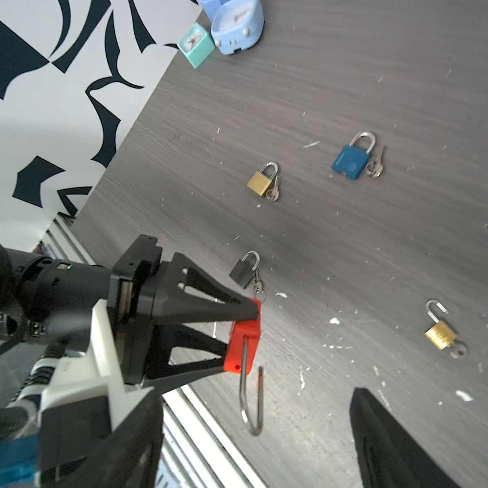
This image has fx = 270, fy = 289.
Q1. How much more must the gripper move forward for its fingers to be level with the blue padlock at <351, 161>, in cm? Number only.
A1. 30.9

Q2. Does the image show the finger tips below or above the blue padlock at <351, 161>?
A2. Below

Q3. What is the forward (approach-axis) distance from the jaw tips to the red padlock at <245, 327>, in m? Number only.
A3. 0.093

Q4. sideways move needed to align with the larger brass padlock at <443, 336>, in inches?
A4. right 7.5

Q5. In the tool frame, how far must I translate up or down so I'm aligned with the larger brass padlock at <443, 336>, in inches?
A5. down 4.5

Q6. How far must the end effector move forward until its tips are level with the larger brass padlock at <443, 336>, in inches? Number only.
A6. 5.7

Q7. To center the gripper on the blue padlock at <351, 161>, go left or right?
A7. right

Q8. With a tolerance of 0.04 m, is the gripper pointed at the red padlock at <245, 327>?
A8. Nope

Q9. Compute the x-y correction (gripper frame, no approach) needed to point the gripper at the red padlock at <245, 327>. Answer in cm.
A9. left 0.8 / down 5.3

